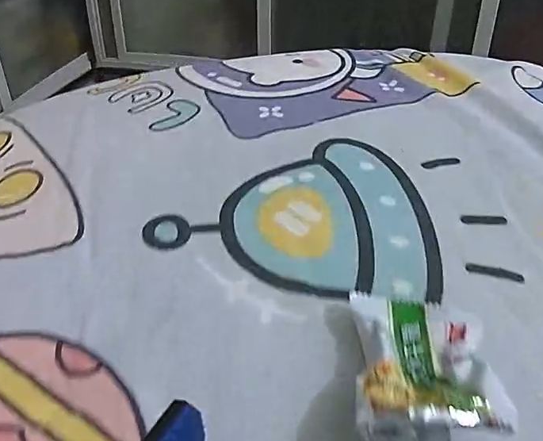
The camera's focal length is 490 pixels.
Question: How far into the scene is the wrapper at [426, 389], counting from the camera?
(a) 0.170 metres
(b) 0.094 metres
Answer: (a)

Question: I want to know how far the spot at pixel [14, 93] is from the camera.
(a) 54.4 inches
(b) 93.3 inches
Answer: (a)

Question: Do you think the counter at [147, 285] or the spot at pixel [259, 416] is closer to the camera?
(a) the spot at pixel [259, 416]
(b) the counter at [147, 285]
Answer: (a)

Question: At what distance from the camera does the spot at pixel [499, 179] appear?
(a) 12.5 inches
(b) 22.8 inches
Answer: (a)

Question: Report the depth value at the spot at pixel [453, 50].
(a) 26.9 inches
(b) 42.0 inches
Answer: (b)

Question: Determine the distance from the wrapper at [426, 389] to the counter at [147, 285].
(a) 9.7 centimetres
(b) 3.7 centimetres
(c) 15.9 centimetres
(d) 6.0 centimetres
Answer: (c)

